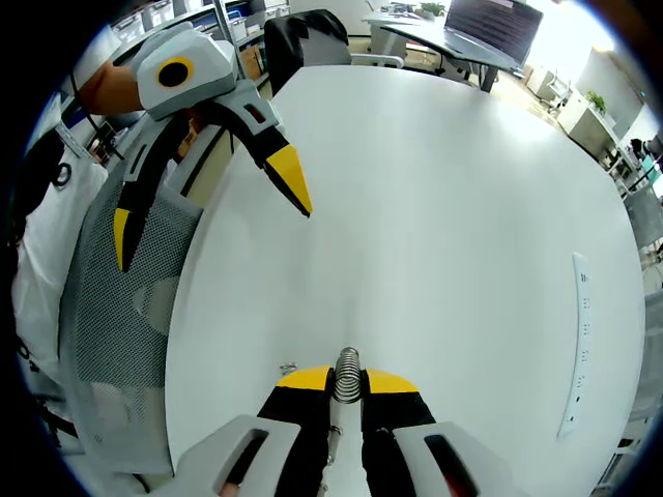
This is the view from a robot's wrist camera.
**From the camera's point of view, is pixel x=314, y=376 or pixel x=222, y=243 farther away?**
pixel x=222, y=243

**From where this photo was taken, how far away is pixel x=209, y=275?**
8.8 inches

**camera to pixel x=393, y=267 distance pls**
8.5 inches

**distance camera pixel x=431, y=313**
7.8 inches

